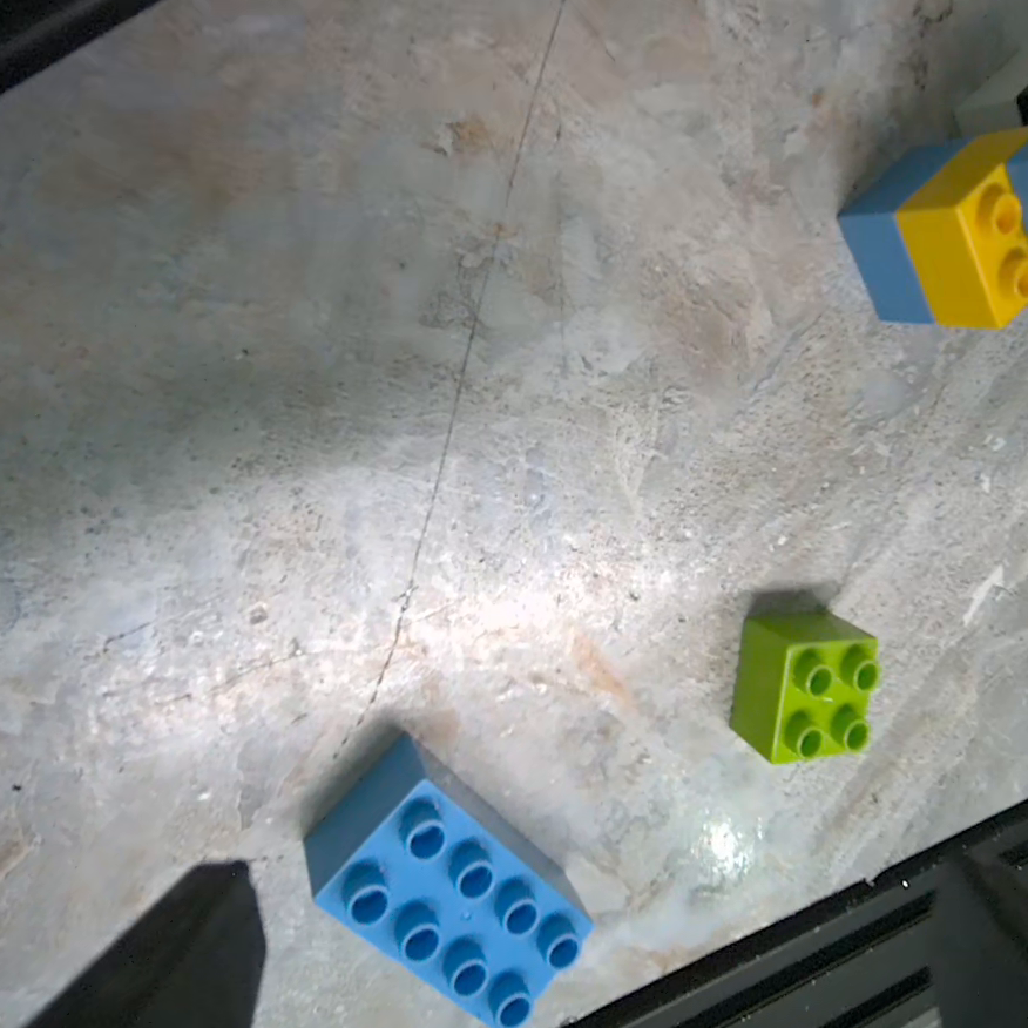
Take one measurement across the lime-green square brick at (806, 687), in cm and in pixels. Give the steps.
Physical size ≈ 3.6 cm
Edges: (739, 678), (869, 697)
Size in the image = √((869 − 739)² + (697 − 678)²) = 131 px
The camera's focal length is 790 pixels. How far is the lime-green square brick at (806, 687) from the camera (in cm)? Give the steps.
Depth = focal length × physical size / size in the image = 790 × 3.6 / 131 = 21.7 cm
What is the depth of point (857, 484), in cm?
22.7
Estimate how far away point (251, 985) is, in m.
0.094
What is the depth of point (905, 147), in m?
0.212
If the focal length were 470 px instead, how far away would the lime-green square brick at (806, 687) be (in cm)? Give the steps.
Depth = focal length × physical size / size in the image = 470 × 3.6 / 131 = 12.9 cm
